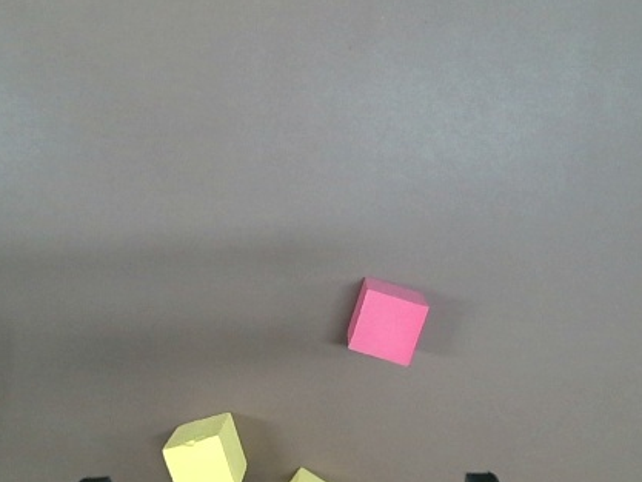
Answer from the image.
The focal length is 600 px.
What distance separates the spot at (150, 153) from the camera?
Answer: 0.595 m.
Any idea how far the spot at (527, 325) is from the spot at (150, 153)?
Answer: 0.413 m.
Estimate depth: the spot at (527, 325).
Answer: 0.592 m.
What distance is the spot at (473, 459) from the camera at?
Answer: 0.611 m.
